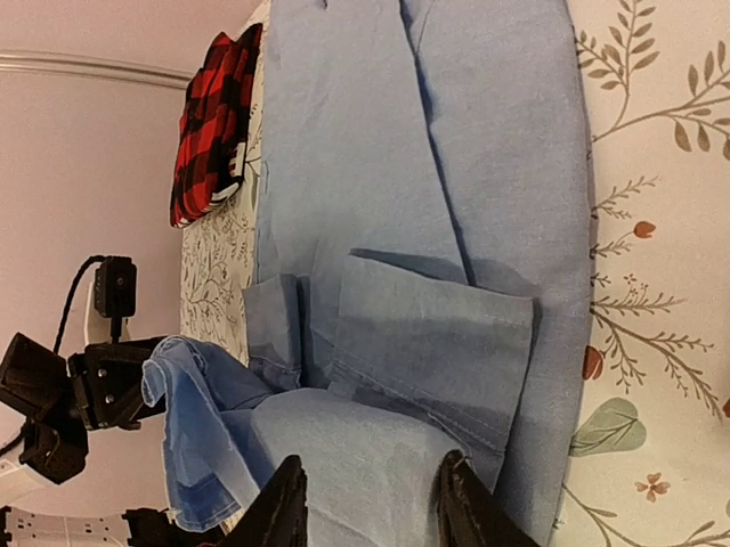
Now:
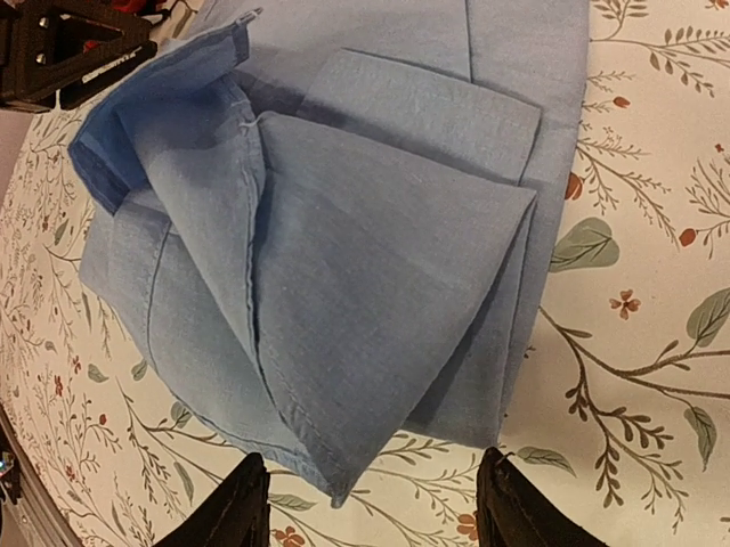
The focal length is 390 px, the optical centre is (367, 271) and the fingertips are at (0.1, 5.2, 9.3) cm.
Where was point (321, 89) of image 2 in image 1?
[348, 298]
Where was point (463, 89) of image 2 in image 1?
[454, 290]
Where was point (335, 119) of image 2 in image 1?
[365, 326]
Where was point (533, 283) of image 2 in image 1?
[549, 472]
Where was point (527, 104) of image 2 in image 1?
[516, 295]
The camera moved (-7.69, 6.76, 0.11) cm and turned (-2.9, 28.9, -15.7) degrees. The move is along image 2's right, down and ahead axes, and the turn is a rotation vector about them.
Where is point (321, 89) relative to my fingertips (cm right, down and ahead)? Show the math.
Same point in image 1: (348, 298)
Lens distortion: large, but it has little effect on this depth
Corrected for the turn = (348, 298) rotated by (2.9, -28.9, 15.7) degrees = (124, 243)
Shift in x = 124 - 321 = -197 px
Pixels from centre = 124 - 367 = -243 px
Depth = (focal length · move right - pixels from centre · move ahead) / shift = (390 · (-7.69) - (-243) · 0.11) / (-197) = (-2999.1 - (-26.73)) / (-197) = -2972.37 / (-197) = 15.1 cm
Right of the camera ≈ -1.9 cm
Down from the camera ≈ -7.7 cm
From the fingertips = (right, down, depth) - fingertips = (-1.9, -7.7, 15.1) - (0.1, 5.2, 9.3) = (-2.0, -12.9, 5.8) cm
Is that point where the fingertips would close? no
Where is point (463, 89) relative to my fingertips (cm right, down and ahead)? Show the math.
Same point in image 1: (454, 290)
Lens distortion: large, but it has little effect on this depth
Corrected for the turn = (454, 290) rotated by (2.9, -28.9, 15.7) degrees = (249, 266)
Shift in x = 249 - 463 = -214 px
Pixels from centre = 249 - 367 = -118 px
Depth = (focal length · move right - pixels from centre · move ahead) / shift = (390 · (-7.69) - (-118) · 0.11) / (-214) = (-2999.1 - (-12.98)) / (-214) = -2986.12 / (-214) = 14.0 cm
Right of the camera ≈ 3.8 cm
Down from the camera ≈ -7.2 cm
From the fingertips = (right, down, depth) - fingertips = (3.8, -7.2, 14.0) - (0.1, 5.2, 9.3) = (3.7, -12.4, 4.7) cm
Is that point where the fingertips would close? no
